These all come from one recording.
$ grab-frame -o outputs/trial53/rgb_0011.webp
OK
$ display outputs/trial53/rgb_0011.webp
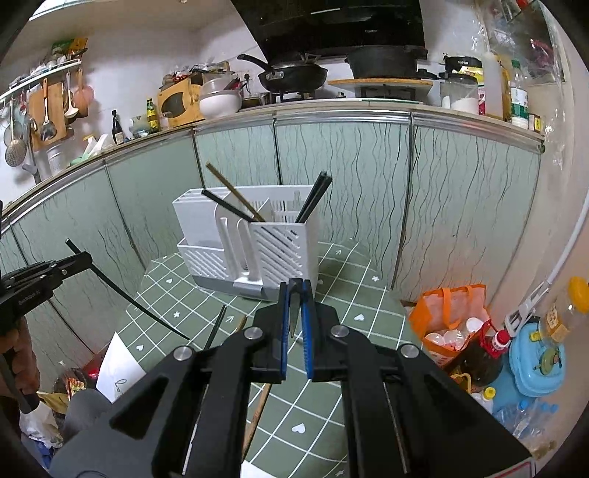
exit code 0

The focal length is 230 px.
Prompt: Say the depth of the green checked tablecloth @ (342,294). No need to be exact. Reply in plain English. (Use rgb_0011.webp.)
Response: It's roughly 15 inches from the lens.

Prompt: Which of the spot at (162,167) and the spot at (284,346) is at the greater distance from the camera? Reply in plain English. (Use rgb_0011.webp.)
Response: The spot at (162,167), it's more distant.

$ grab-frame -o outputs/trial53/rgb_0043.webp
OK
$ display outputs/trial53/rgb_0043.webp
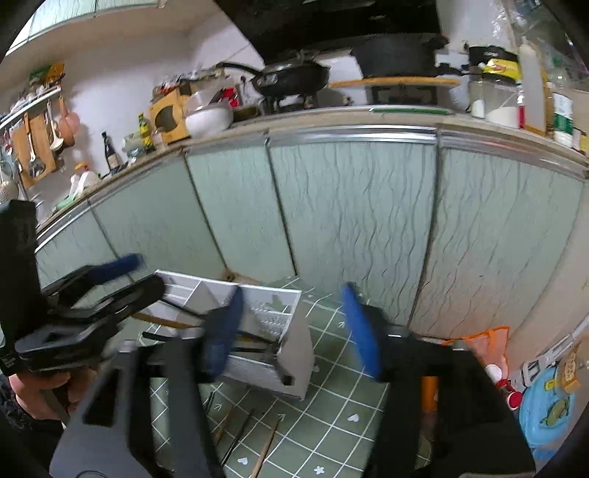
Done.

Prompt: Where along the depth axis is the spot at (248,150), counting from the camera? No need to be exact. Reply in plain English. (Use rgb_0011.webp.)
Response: It's 32 inches away.

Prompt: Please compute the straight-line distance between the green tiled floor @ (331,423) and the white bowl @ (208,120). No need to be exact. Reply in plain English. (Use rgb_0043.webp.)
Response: That's roughly 35 inches.

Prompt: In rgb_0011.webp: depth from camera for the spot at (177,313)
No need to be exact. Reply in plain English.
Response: Roughly 15 inches.

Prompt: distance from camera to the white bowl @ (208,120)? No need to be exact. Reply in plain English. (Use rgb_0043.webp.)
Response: About 27 inches from the camera.

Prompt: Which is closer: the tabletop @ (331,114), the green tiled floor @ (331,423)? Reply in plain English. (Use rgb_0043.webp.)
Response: The green tiled floor is nearer.

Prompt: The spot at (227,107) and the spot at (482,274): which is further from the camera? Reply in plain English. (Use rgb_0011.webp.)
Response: It's the spot at (227,107).

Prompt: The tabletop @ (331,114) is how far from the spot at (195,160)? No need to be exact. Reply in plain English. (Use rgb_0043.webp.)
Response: Roughly 23 inches.

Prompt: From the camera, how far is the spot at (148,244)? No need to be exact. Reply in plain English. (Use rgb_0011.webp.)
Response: Approximately 33 inches.

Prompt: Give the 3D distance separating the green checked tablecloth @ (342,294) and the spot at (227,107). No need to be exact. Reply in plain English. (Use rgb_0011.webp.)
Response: About 33 inches.

